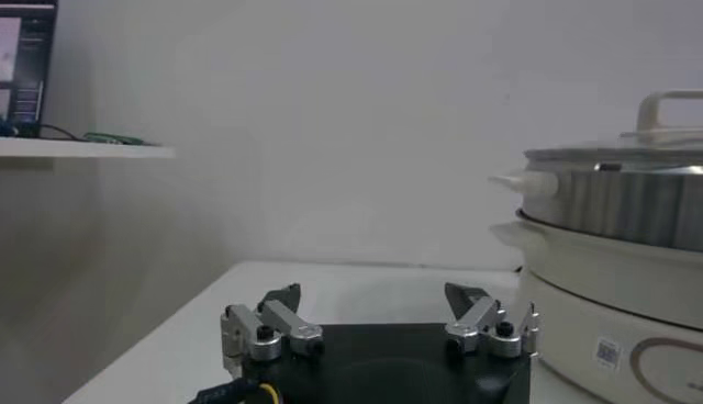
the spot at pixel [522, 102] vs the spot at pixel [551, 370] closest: the spot at pixel [551, 370]
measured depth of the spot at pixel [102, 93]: 68.6 centimetres
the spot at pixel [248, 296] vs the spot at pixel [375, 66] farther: the spot at pixel [375, 66]
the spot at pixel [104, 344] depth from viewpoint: 74.2 centimetres
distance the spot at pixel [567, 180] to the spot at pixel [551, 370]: 19.2 centimetres
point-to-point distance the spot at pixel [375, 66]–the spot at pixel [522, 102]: 27.4 centimetres
